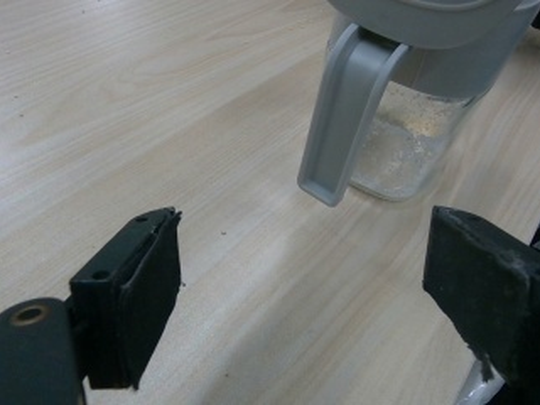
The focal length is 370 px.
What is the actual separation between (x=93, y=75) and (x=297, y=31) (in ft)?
0.537

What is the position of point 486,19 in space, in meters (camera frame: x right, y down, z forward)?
(0.063, -0.053, 0.104)

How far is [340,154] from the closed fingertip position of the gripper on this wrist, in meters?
0.046

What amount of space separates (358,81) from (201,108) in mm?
127

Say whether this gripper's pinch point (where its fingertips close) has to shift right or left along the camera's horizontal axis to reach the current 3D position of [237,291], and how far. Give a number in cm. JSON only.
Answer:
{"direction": "left", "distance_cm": 2.5}

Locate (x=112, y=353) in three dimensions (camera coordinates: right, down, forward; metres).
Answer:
(-0.029, 0.028, 0.067)

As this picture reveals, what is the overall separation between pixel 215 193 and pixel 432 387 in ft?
0.423

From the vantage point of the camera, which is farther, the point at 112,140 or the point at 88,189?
the point at 112,140

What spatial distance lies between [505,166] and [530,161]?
0.021m

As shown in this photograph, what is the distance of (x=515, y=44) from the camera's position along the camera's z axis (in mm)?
142

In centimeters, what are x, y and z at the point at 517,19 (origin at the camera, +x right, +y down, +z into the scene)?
(8.7, -6.5, 12.7)

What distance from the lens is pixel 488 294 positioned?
0.074 m

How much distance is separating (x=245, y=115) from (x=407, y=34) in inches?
5.03

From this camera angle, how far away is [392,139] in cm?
17.2

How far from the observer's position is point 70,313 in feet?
0.218

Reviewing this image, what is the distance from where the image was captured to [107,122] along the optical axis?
214 millimetres

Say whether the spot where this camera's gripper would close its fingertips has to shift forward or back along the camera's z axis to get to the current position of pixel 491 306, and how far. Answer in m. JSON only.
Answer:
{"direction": "back", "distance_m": 0.040}

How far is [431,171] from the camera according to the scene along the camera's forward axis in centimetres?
19.3

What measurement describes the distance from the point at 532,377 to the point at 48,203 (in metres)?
0.193

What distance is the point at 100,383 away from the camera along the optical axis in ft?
0.228

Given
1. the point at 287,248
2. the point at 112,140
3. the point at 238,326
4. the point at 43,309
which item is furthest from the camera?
the point at 112,140

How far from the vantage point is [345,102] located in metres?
0.134

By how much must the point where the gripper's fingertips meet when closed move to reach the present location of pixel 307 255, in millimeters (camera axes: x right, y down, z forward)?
(7, 17, 58)

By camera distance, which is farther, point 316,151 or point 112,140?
point 112,140

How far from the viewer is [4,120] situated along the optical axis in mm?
208

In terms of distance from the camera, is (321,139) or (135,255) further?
(321,139)

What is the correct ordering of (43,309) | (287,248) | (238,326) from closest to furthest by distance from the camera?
(43,309)
(238,326)
(287,248)
